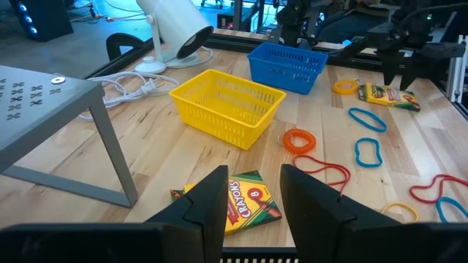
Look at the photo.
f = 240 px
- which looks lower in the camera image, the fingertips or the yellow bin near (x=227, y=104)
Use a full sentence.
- In the camera image, the fingertips appear lower than the yellow bin near (x=227, y=104).
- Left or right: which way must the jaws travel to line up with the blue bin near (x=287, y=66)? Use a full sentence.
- The side of the gripper that the blue bin near (x=287, y=66) is on is the right.
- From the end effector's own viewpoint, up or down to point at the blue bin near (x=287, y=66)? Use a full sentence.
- In this camera frame, the fingers aim at the blue bin near (x=287, y=66) once they move up.
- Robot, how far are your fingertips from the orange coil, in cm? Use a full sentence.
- The distance from the fingertips to the orange coil is 29.2 cm.
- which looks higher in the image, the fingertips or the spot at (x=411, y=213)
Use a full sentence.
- In the image, the fingertips appear higher than the spot at (x=411, y=213).
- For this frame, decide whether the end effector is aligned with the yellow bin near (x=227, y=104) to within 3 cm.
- No.
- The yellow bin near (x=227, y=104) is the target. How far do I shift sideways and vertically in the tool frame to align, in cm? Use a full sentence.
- In the gripper's frame, pointing the fingers straight at the yellow bin near (x=227, y=104) calls for a shift of 2.7 cm to the left and 4.4 cm down.
